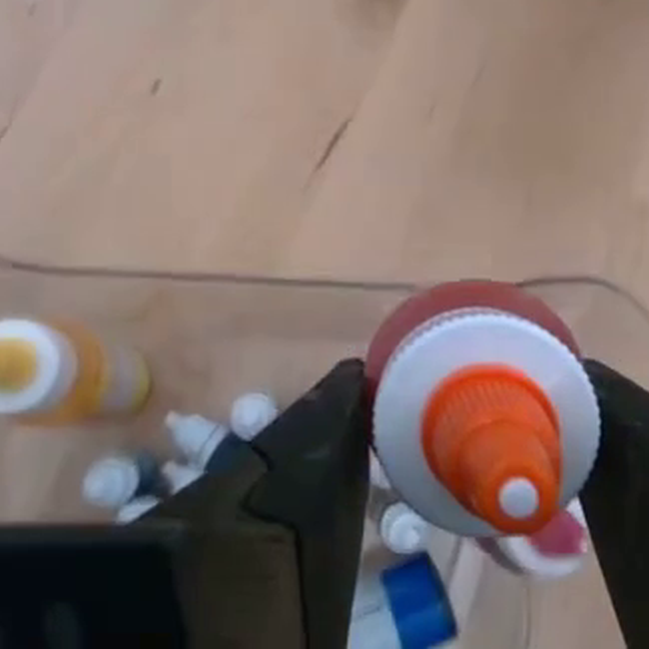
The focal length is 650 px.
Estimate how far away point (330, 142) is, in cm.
31.4
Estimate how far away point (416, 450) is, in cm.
8.1
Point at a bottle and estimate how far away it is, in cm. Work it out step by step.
Location: (42, 372)
Edges: (44, 424), (57, 325)
Size in pixels = √((57 - 44)² + (424 - 325)²) = 100 px
Real size ≈ 3.1 cm
Distance = focal length · real size / size in pixels = 650 · 3.1 / 100 = 20.1 cm
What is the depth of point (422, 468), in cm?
8.0
